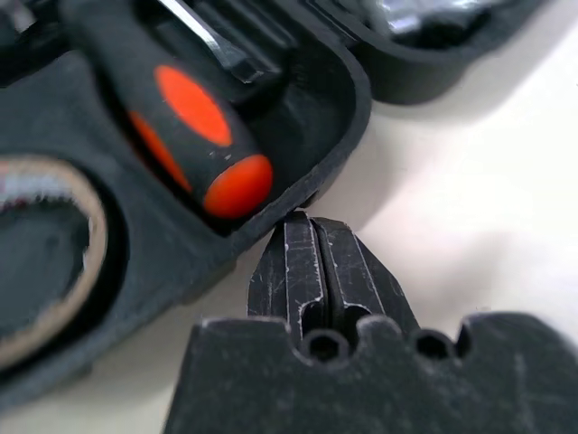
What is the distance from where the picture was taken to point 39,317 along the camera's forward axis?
0.324 ft

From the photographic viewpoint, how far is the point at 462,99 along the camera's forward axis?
0.144m

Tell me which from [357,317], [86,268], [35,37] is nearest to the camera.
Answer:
[357,317]

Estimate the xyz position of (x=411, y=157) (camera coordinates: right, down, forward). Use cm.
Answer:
(4.7, -2.1, 13.4)

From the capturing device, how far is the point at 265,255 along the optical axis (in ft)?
0.297

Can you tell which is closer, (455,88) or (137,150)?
(137,150)

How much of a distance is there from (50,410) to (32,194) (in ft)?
0.220

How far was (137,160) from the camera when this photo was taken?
0.384ft

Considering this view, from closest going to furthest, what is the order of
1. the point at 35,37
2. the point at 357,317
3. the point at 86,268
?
the point at 357,317
the point at 86,268
the point at 35,37

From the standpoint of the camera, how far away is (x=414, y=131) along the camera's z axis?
0.139 m

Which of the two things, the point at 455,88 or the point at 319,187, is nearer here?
the point at 319,187

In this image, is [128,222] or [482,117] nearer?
[128,222]

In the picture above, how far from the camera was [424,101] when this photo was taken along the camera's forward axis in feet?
0.468

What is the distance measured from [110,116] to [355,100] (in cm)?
8.3

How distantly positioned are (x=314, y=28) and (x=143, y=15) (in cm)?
6.7

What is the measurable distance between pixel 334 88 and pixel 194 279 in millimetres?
81

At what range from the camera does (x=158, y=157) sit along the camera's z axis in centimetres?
11.2

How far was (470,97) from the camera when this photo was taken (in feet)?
0.475

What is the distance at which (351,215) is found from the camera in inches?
4.90

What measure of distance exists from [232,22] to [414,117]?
8.0 centimetres

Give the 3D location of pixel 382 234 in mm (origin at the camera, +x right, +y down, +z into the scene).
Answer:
(33, 7, 122)

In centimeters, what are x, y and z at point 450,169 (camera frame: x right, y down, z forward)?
(6.1, -1.7, 13.2)

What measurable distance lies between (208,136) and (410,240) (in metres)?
0.074
